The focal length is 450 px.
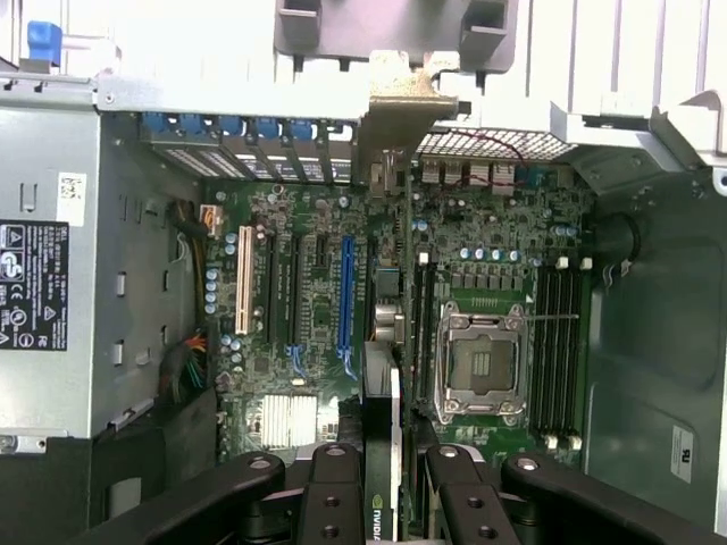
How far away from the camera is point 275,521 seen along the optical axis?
9.4 cm

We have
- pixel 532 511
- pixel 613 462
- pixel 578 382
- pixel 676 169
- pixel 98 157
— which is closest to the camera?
pixel 532 511

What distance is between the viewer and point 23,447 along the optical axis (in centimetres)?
22.0

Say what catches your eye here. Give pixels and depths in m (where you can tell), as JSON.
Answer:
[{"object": "gpu", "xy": [392, 442]}, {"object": "main board", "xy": [283, 341], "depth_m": 0.368}, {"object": "graphics card", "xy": [385, 500]}]

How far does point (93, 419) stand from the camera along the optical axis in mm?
225

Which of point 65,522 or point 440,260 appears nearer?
point 65,522

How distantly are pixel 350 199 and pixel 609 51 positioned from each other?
0.881ft

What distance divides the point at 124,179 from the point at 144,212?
31 millimetres

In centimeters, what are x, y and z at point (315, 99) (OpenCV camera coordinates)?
(-2.3, -8.7, 21.7)

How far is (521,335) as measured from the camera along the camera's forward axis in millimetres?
373

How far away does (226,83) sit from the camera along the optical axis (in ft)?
0.707

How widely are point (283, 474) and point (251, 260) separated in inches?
10.87

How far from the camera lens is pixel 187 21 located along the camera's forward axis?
1.243ft

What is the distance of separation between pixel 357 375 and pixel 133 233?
19.9 centimetres

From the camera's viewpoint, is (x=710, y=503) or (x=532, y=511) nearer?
(x=532, y=511)

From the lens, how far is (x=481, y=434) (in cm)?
37.4

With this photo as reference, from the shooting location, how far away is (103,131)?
221 millimetres

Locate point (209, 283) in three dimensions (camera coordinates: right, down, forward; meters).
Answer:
(-0.123, 0.004, 0.359)
